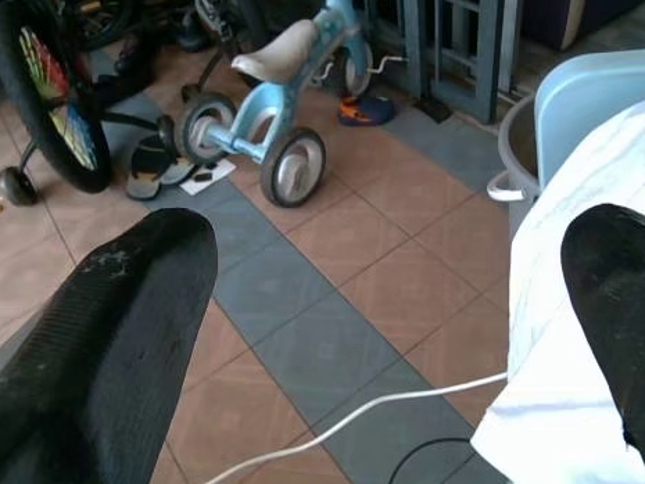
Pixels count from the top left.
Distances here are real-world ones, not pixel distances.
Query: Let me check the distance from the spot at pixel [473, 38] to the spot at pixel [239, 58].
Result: about 536 mm
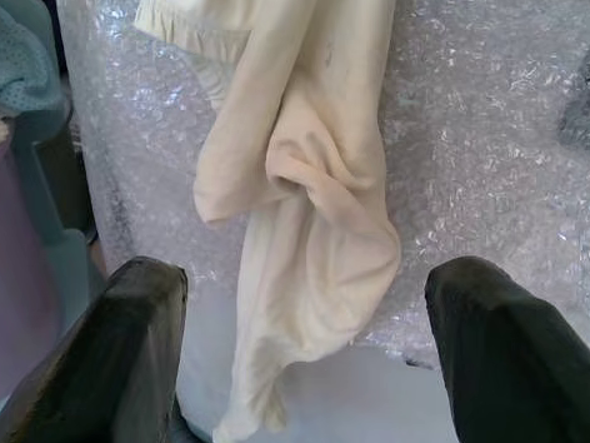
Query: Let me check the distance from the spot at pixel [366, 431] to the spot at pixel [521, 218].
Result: about 311 mm
